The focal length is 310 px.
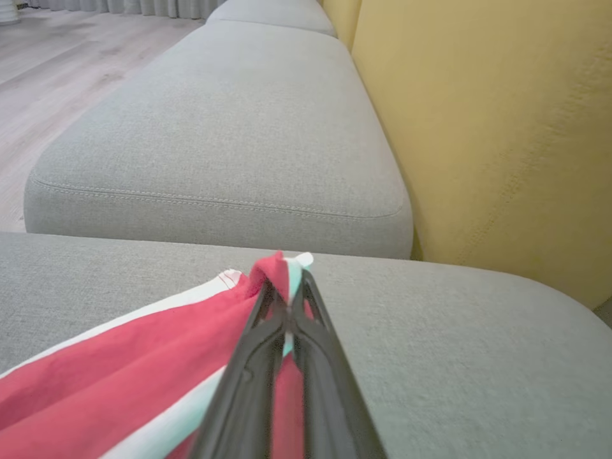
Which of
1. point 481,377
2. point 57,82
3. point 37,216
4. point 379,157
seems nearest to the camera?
point 481,377

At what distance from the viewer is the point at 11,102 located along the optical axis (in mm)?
1265

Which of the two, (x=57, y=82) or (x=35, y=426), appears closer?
(x=35, y=426)

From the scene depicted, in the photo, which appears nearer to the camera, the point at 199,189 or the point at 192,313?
the point at 192,313

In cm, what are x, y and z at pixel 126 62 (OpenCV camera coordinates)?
(-103.5, -96.8, 180.1)

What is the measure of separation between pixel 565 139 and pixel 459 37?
0.835ft

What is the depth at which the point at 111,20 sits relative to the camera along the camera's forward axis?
2.559 metres

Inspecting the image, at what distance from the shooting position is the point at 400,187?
48.7 cm

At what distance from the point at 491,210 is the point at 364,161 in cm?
18.8

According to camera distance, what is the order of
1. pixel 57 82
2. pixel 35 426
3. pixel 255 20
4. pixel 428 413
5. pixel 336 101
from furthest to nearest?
pixel 57 82, pixel 255 20, pixel 336 101, pixel 428 413, pixel 35 426

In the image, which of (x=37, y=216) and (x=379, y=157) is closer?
(x=37, y=216)

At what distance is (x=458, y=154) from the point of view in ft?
1.486

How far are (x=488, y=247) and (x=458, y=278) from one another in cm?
14.2

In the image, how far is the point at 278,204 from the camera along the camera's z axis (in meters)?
0.411

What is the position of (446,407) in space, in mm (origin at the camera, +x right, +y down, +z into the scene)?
(92, 116, 200)

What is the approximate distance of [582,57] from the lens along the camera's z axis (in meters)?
0.306

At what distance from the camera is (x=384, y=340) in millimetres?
232

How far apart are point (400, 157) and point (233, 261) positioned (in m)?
0.449

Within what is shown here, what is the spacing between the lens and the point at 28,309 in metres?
0.198

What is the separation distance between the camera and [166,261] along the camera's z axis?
26.3cm

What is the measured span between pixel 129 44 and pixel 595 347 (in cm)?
263.1

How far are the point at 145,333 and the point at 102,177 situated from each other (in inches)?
11.71

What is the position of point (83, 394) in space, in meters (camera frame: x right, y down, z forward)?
(-0.103, 0.076, 0.131)
